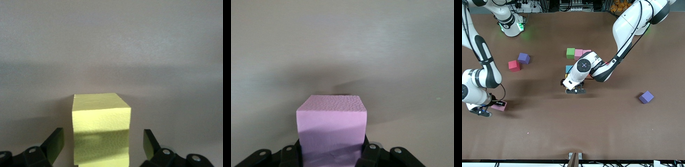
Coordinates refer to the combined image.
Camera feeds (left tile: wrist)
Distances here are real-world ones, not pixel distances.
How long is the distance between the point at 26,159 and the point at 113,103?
0.088 meters

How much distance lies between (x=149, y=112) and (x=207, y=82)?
119 mm

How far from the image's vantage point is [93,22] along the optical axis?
175mm

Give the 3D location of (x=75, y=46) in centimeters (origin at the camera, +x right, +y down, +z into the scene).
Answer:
(-4.9, -5.0, 17.6)

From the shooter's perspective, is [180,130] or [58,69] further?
[180,130]

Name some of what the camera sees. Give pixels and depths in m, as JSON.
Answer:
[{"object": "yellow foam cube", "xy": [101, 129], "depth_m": 0.133}]

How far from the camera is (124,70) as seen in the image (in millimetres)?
197

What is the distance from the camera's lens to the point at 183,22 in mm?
204

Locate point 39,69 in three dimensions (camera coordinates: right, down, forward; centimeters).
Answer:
(-9.4, -2.0, 17.1)

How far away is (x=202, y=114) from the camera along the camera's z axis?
248mm

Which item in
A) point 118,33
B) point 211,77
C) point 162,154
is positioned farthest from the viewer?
point 211,77

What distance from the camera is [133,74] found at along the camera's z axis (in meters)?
0.202

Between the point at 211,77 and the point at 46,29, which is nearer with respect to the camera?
the point at 46,29

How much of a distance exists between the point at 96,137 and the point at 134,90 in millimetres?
99

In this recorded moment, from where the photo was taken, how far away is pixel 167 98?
0.223 meters

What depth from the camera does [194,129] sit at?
250mm

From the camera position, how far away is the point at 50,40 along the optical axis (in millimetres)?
168
